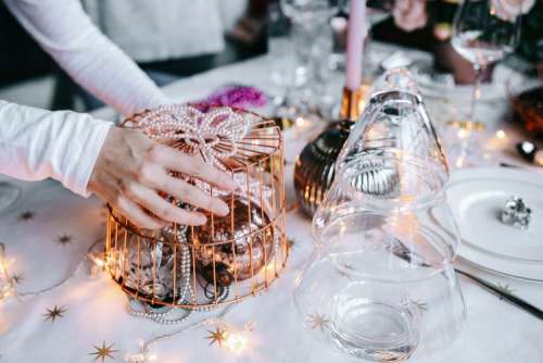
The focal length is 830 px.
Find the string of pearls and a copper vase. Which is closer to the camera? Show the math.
String of pearls: at (182, 291), depth ~ 101.1 cm
Copper vase: at (325, 153), depth ~ 112.1 cm
Depths: 101.1 < 112.1
Closer to the camera: string of pearls
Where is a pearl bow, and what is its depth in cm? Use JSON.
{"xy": [198, 129], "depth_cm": 101.0}
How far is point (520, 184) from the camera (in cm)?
121.9
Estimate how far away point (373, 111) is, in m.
1.077
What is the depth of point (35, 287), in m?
1.064
